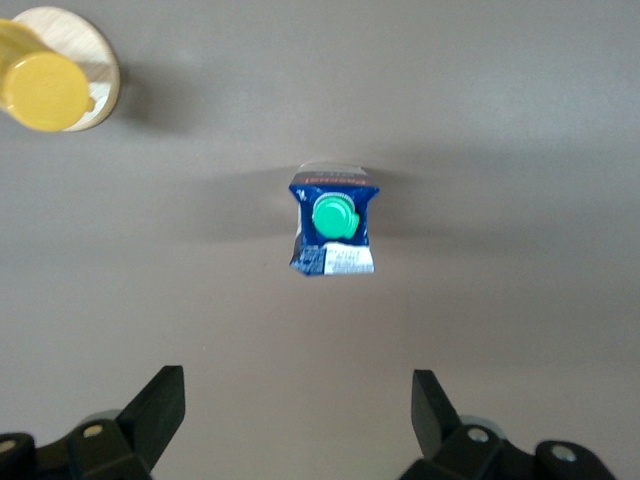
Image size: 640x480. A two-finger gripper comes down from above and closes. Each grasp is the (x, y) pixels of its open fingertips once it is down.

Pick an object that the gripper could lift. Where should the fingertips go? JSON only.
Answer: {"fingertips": [[284, 225], [378, 224]]}

